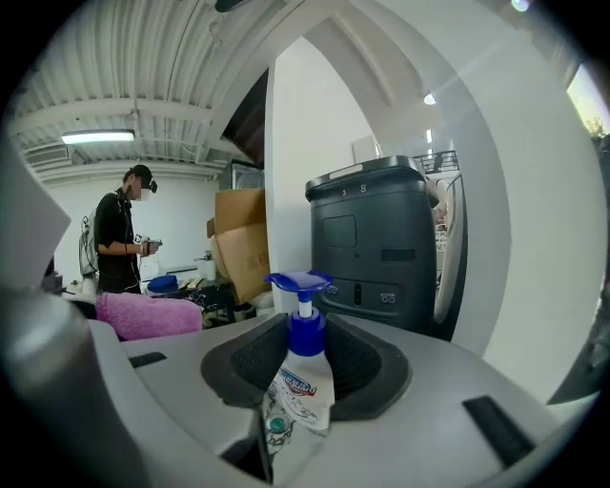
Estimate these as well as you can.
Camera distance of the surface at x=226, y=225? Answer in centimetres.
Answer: About 77.3cm.
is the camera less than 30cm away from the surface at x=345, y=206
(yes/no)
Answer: no
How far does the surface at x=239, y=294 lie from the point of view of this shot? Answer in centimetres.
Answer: Somewhere near 82.1cm.
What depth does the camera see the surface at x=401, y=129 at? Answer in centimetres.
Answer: 362.3cm.
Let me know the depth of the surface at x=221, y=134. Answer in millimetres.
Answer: Somewhere near 1628mm.
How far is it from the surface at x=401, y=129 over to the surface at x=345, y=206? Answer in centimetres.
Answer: About 579.3cm.
